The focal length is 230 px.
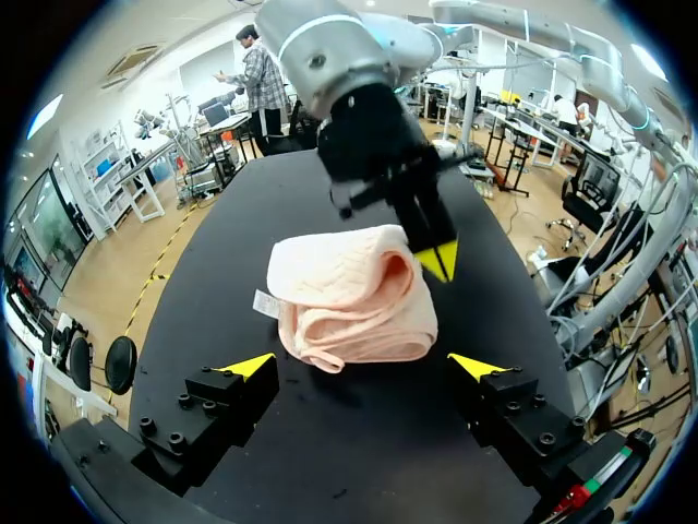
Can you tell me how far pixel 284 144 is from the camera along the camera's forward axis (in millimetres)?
1533

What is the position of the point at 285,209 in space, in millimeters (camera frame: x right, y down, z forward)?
(-154, -130, 461)

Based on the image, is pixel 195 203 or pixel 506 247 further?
pixel 195 203

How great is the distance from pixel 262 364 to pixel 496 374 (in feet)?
0.322

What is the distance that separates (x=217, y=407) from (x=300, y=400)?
0.198m

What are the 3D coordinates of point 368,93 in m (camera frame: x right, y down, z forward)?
(0.007, -0.129, 0.133)

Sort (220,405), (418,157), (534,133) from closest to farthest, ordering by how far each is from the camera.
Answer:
(220,405)
(418,157)
(534,133)

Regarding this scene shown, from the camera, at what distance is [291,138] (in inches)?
59.73

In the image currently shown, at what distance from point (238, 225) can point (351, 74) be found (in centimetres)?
40.1

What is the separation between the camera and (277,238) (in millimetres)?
399

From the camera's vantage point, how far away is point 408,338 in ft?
0.688

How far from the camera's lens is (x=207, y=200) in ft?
6.402

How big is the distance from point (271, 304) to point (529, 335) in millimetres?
364

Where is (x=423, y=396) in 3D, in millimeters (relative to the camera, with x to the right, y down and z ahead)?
(74, 141, 224)

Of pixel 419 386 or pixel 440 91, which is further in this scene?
pixel 440 91

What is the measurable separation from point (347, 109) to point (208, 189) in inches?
96.20

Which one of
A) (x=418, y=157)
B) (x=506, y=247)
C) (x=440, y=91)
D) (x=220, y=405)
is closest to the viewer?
(x=220, y=405)

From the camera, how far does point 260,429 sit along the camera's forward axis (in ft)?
0.656

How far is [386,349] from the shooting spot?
8.52 inches

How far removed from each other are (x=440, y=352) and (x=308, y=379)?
161mm

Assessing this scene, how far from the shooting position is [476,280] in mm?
324

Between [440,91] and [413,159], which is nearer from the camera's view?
[413,159]

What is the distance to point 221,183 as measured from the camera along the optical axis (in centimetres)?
192.6
